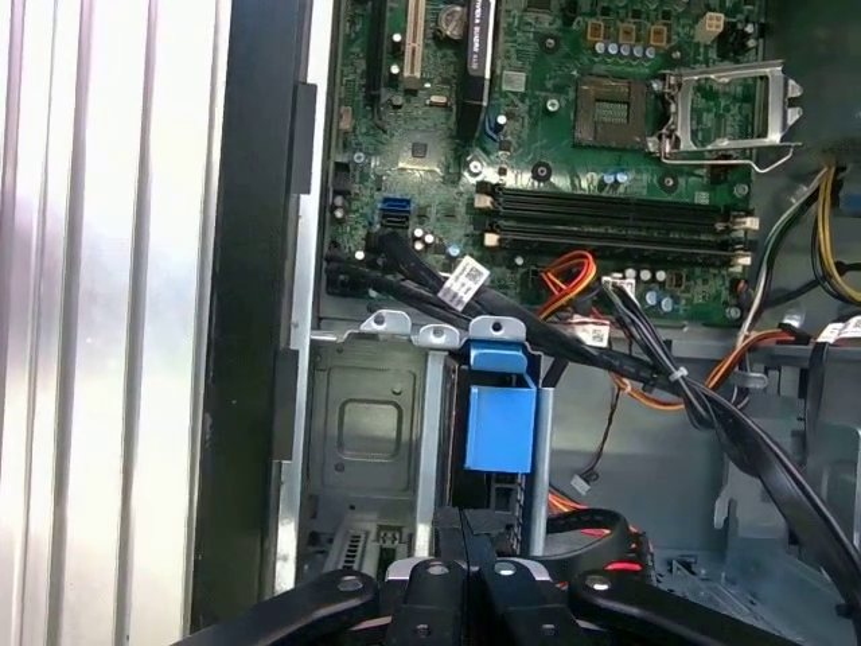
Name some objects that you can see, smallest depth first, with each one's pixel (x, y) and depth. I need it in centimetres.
- blue plastic latch: [502, 419], 16.5 cm
- orange wire: [561, 292], 24.0 cm
- orange wire: [716, 376], 29.3 cm
- metal CPU socket bracket: [677, 86], 30.3 cm
- green computer motherboard: [573, 106], 30.7 cm

